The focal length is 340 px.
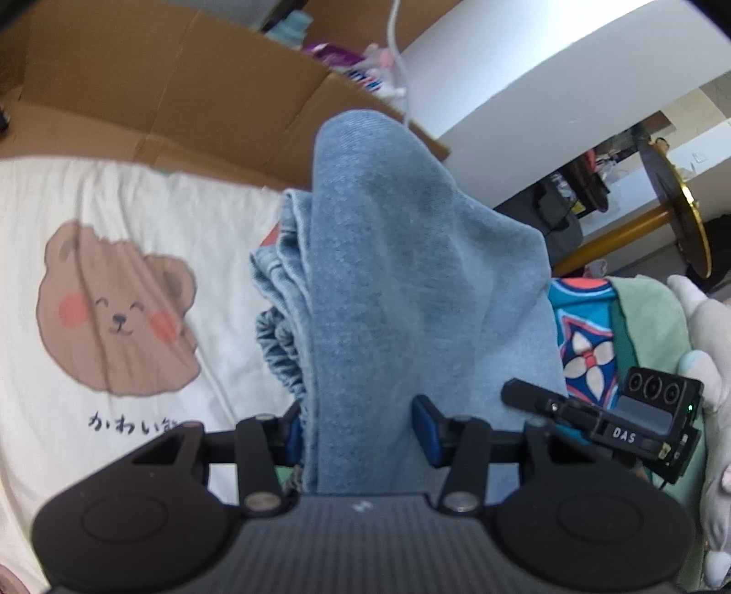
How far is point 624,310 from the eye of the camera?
45.4 centimetres

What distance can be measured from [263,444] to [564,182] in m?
1.080

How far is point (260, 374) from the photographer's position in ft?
1.232

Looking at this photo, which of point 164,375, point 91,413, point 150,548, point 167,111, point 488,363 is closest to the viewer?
point 150,548

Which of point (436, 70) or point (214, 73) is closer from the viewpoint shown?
point (214, 73)

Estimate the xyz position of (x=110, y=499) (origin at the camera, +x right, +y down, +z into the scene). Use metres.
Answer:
(-0.054, 0.038, 0.050)

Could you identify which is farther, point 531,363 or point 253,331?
point 253,331

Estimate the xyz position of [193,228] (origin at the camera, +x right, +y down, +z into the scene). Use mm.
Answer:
(-216, -119, 379)

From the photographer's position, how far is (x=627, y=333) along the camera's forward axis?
1.472ft

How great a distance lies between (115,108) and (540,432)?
1.986 ft

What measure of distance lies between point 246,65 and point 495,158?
42.3cm

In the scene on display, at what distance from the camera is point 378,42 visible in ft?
1.767

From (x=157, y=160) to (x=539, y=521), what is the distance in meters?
0.550

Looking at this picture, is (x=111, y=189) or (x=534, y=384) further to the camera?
(x=111, y=189)

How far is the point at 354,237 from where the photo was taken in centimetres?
10.1

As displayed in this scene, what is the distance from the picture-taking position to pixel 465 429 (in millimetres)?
93

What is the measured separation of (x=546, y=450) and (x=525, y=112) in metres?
0.531

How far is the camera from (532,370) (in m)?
0.201

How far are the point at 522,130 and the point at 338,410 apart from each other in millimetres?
550

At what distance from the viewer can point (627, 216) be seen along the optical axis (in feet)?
5.112

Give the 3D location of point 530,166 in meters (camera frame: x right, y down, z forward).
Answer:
(0.304, -0.286, 0.517)

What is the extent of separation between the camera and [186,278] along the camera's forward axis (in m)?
0.354

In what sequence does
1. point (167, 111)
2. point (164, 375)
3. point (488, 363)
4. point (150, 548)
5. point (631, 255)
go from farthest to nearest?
point (631, 255) → point (167, 111) → point (164, 375) → point (488, 363) → point (150, 548)
